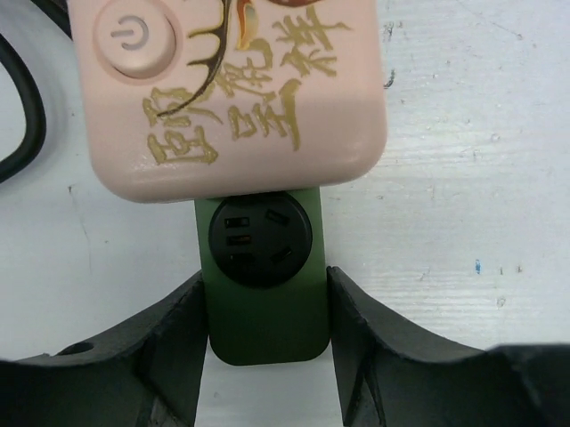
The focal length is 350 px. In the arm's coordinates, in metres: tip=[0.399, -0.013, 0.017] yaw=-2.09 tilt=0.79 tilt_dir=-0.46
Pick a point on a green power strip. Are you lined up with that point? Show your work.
Green power strip: pixel (272, 324)
Going straight down, the gripper lands at: (271, 273)
Gap right in the picture: about 0.003 m
Gap up in the picture: about -0.015 m
Picture right, in the arm's axes = (cos(yaw), sin(yaw)) = (cos(-2.09), sin(-2.09)) = (-0.496, -0.868)
Picture up, in the arm's axes = (-sin(yaw), cos(yaw)) = (0.868, -0.496)
Move = gap right * picture right + gap up * picture up = 0.003 * (-0.496, -0.868) + (-0.015) * (0.868, -0.496) = (-0.015, 0.005) m
Goal = tip + move = (0.399, -0.013) + (-0.015, 0.005) = (0.384, -0.008) m
Length of the move = sqrt((-0.015)^2 + 0.005^2) = 0.016 m
Lined up (within 0.02 m)? 0.016 < 0.02, so yes
